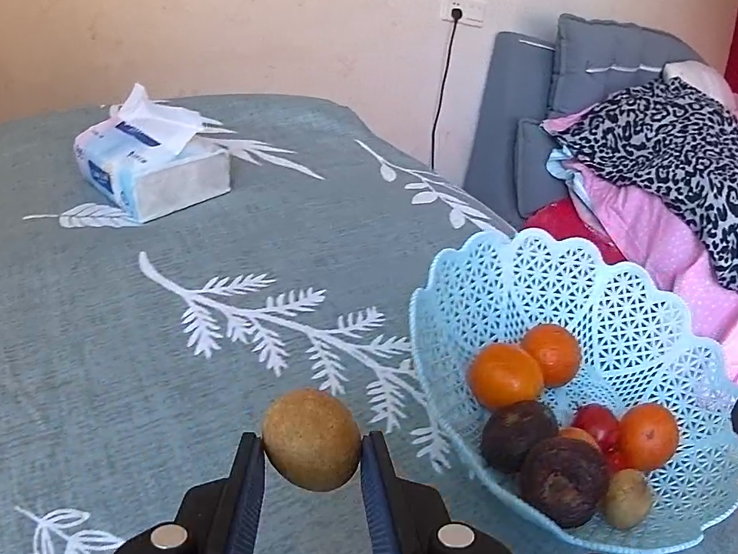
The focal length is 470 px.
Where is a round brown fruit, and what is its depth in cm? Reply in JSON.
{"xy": [310, 434], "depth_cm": 11.8}
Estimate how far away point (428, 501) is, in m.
0.093
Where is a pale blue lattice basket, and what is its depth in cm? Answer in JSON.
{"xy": [493, 288], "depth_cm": 28.3}
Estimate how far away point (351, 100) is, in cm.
125.3
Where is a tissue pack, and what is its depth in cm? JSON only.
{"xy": [147, 159], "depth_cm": 32.8}
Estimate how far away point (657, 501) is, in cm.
18.8
